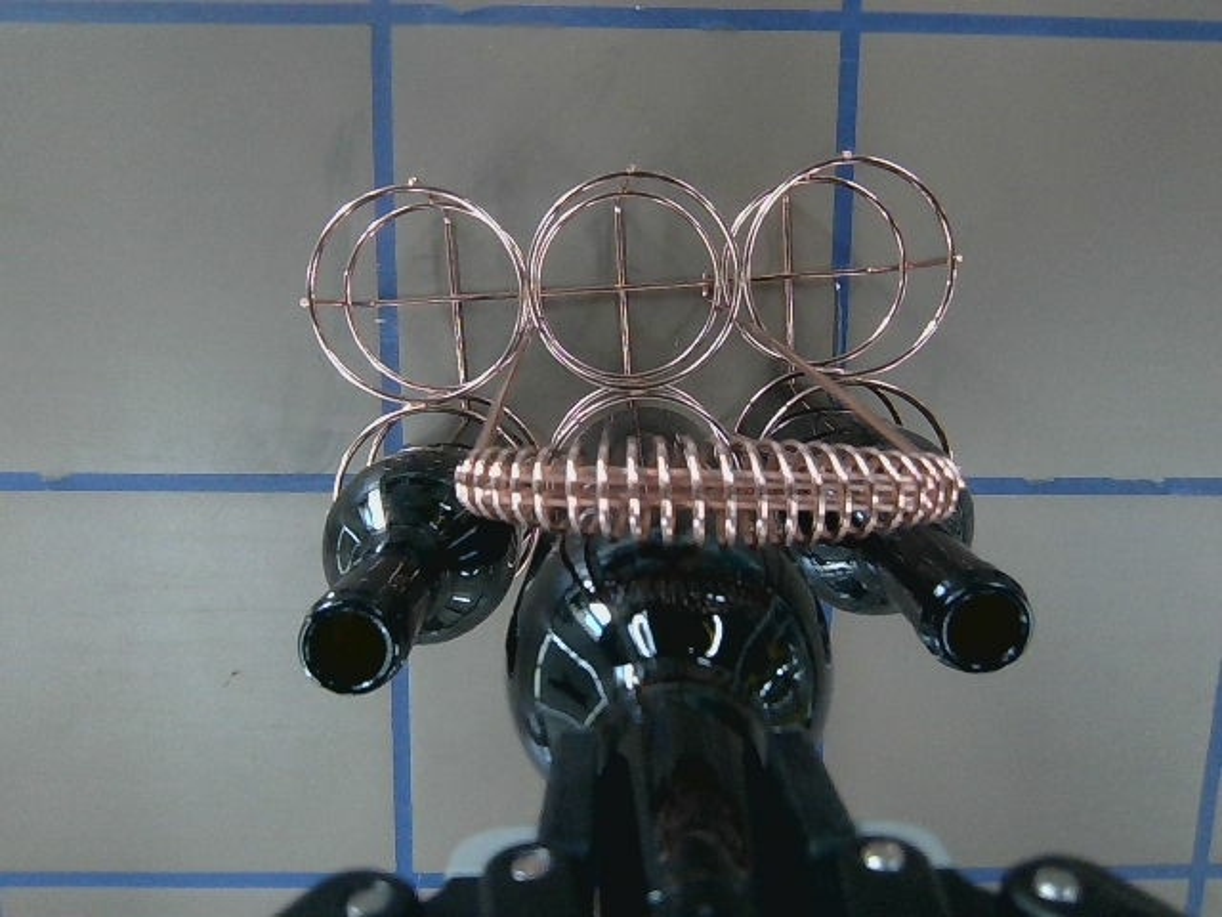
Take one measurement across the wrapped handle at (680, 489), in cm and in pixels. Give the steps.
Physical span ≈ 9.3 cm
Endpoints: (457, 485), (959, 496)
Span in the image = √((959 − 457)² + (496 − 485)²) = 502 px
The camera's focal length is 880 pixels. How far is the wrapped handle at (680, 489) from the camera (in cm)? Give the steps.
Depth = focal length × physical span / span in the image = 880 × 9.3 / 502 = 16.3 cm
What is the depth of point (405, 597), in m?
0.242
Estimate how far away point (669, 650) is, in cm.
17.5
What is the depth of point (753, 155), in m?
0.455
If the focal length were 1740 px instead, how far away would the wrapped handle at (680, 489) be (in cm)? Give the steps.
Depth = focal length × physical span / span in the image = 1740 × 9.3 / 502 = 32.2 cm
